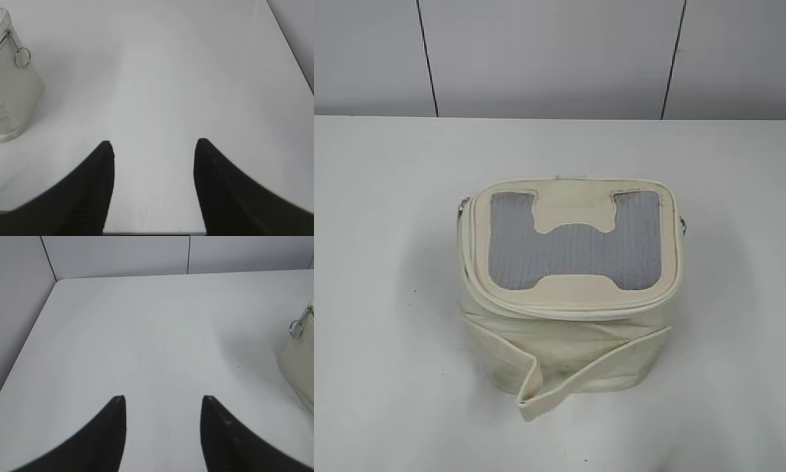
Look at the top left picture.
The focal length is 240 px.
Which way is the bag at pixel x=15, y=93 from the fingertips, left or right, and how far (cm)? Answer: The left-right offset of the bag at pixel x=15, y=93 with respect to the end effector is 20 cm to the left.
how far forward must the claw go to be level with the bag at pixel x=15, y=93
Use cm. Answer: The forward offset of the bag at pixel x=15, y=93 from the gripper's fingertips along the approach axis is 24 cm.
